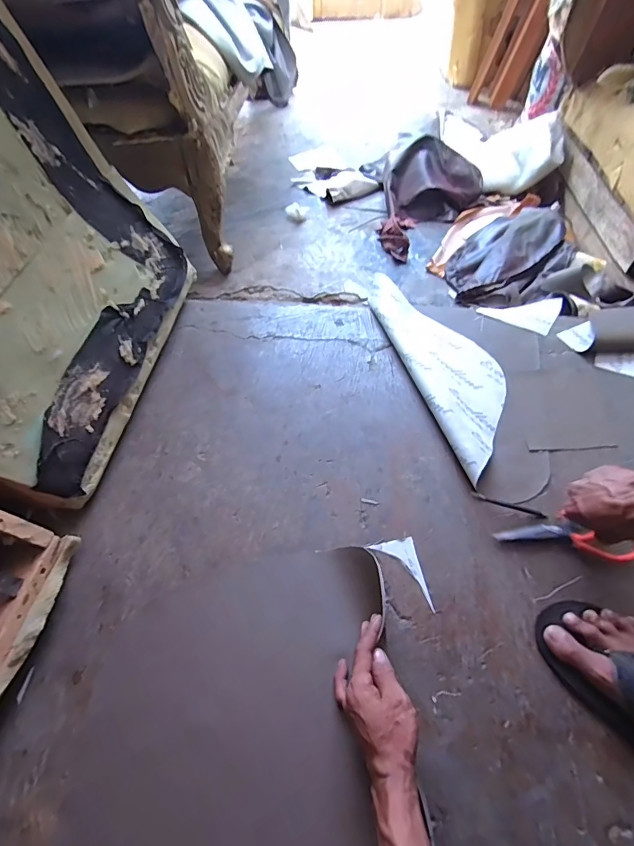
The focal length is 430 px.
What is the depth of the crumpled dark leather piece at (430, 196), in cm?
126.5
